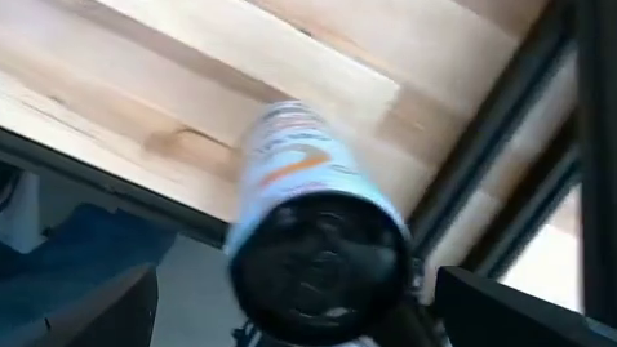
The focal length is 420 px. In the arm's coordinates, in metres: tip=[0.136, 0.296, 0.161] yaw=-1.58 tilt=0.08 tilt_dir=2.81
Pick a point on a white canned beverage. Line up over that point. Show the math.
White canned beverage: at (318, 235)
Going straight down, the gripper lands at: (303, 249)
Offset right in the picture ≈ 0.004 m
Offset up in the picture ≈ 0.005 m
Picture right, in the arm's axes = (cos(yaw), sin(yaw)) = (cos(-1.58), sin(-1.58)) = (-0.009, -1.000)
Picture up, in the arm's axes = (-sin(yaw), cos(yaw)) = (1.000, -0.009)
Move = offset right * picture right + offset up * picture up = 0.004 * (-0.009, -1.000) + 0.005 * (1.000, -0.009) = (0.005, -0.004) m
Goal = tip + move = (0.136, 0.296) + (0.005, -0.004) = (0.141, 0.292) m
Distance to move = sqrt(0.005^2 + (-0.004)^2) = 0.006 m
Lined up already (within 0.02 m)? 0.006 < 0.02, so yes
